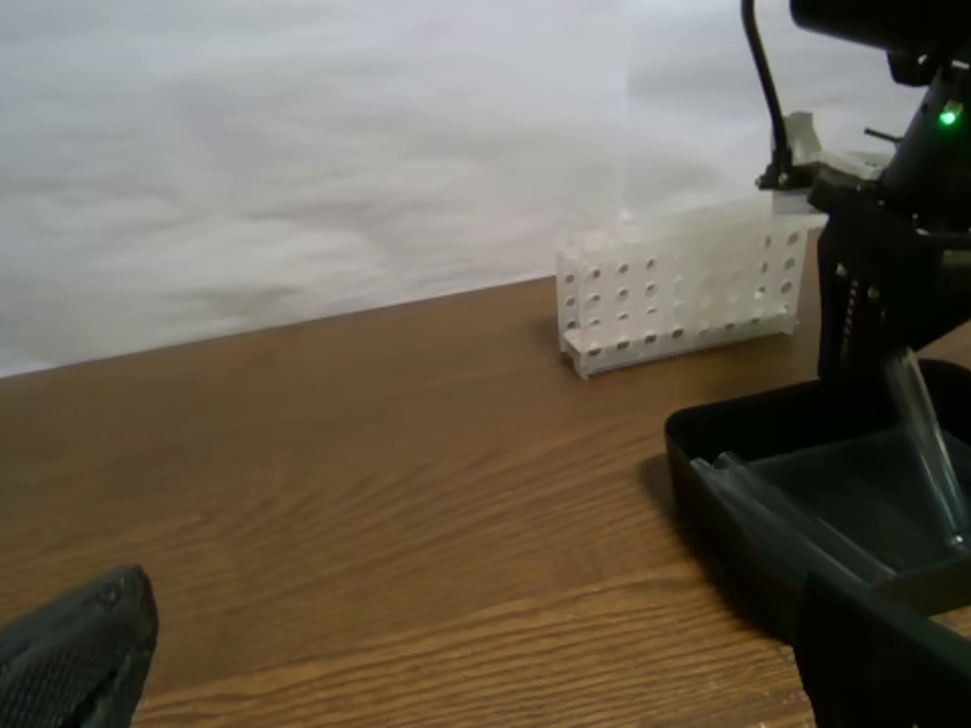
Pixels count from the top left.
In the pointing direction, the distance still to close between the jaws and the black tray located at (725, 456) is 24.8cm.
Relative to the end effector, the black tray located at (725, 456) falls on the right.
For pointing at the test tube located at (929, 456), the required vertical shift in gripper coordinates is down.
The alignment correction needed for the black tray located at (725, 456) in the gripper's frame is 12.9cm to the right and 13.8cm down.
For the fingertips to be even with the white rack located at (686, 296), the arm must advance 39.1cm.
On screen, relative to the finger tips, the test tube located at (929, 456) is higher.
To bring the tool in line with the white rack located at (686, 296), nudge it right.
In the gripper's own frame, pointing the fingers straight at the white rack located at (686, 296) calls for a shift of 13.4cm to the right and 9.5cm down.
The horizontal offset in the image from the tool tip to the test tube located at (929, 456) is 21.4cm to the right.
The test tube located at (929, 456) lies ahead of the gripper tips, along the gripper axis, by 21.1cm.
